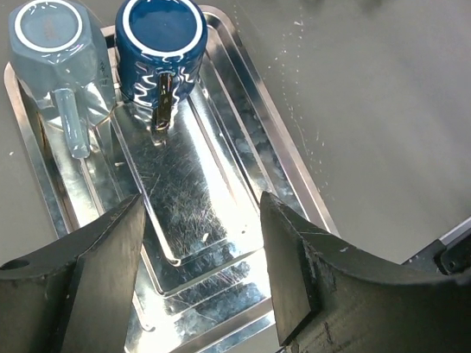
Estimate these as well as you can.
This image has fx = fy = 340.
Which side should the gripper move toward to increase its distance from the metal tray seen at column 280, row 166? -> left
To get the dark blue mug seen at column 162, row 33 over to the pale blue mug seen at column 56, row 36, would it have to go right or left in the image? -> left
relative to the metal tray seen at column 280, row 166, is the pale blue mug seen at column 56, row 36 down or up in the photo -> up
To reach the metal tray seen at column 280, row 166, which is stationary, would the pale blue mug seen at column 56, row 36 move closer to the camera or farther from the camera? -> farther
